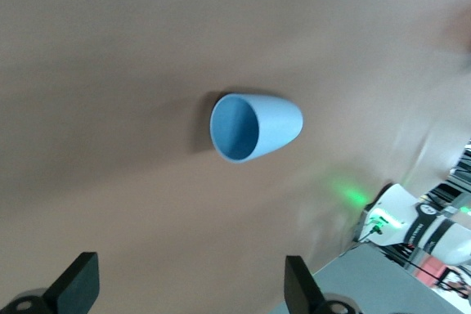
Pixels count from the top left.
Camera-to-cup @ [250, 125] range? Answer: 39.3 centimeters
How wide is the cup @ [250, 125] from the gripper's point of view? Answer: 6.9 centimeters
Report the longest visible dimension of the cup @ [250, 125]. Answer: 11.5 centimeters
